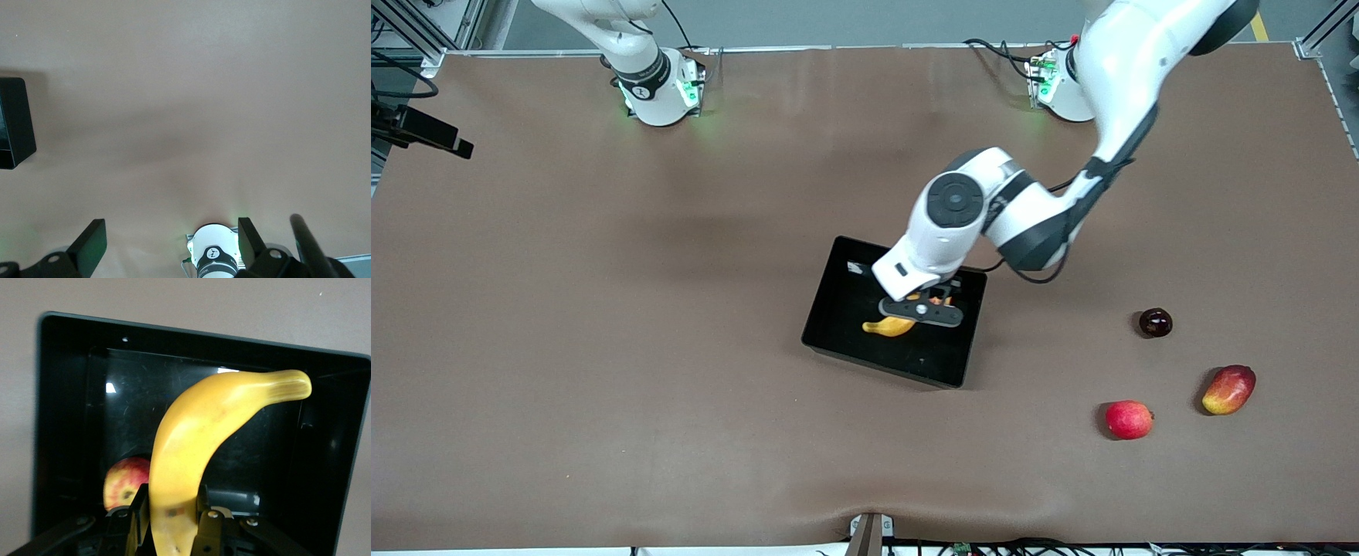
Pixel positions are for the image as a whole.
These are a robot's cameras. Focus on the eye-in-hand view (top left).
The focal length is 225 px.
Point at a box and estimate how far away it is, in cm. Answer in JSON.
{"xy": [14, 122], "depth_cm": 58.2}
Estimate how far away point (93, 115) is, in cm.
63.9
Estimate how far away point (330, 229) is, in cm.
73.1
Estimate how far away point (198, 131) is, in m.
0.641
